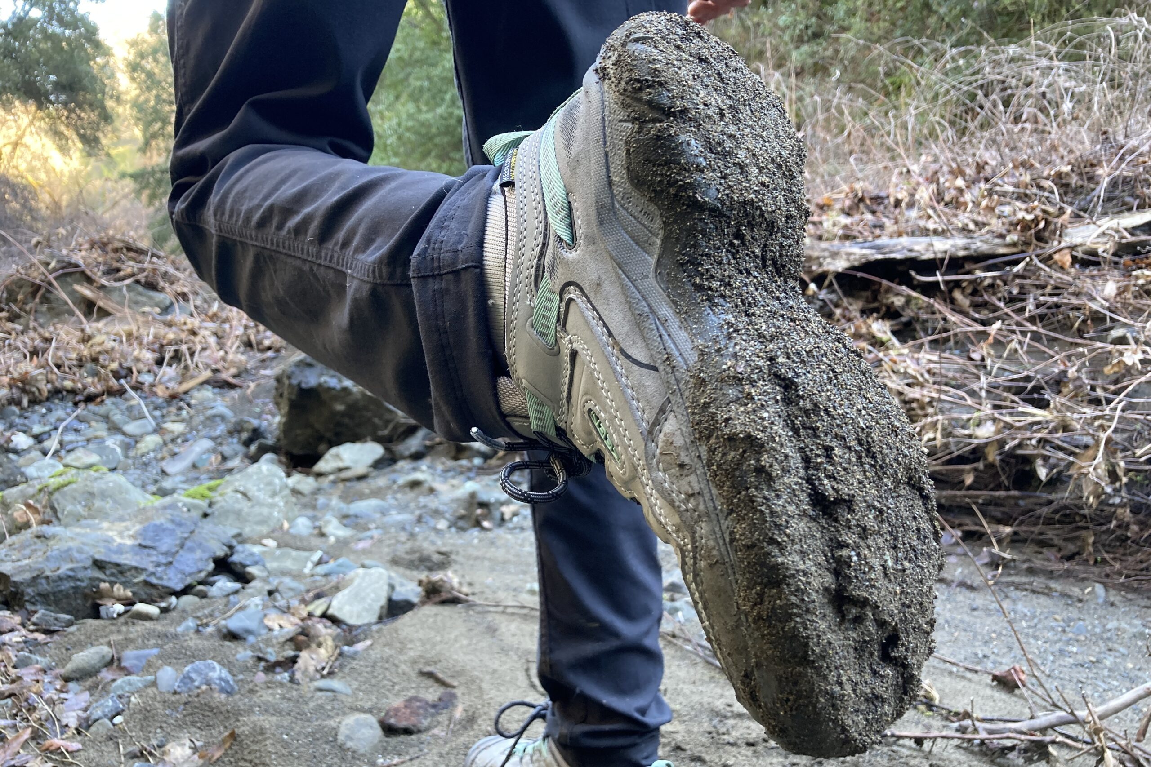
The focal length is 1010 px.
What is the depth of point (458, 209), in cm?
50.0
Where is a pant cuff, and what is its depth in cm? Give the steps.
Location: (457, 313)
Edge pixels: (459, 179), (461, 439)
Span in the image = √((461 - 459)² + (439 - 179)²) = 260 px
True span ≈ 12.6 cm
Distance = focal length × true span / span in the image = 1010 × 12.6 / 260 = 48.9 cm
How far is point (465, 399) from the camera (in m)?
0.50
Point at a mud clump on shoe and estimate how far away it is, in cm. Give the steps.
Location: (776, 410)
Edge pixels: (666, 14), (862, 750)
Span in the image = √((862 - 666)² + (750 - 14)²) = 762 px
True span ≈ 32.1 cm
Distance = focal length × true span / span in the image = 1010 × 32.1 / 762 = 42.5 cm
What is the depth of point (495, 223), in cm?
49.2
